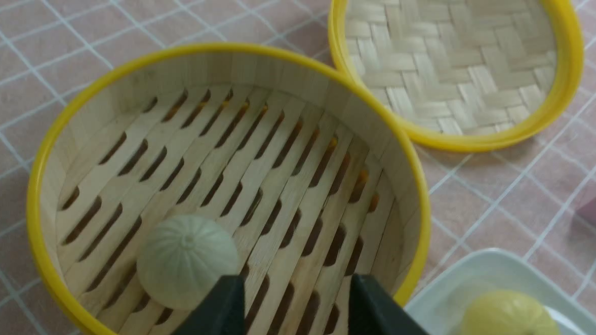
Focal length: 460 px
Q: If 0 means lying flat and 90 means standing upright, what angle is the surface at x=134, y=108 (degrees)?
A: 65
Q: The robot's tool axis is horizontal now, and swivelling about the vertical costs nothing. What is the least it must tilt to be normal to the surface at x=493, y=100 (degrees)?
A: 76
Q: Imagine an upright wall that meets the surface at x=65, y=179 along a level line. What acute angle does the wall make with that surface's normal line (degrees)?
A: 71
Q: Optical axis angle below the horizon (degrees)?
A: 54
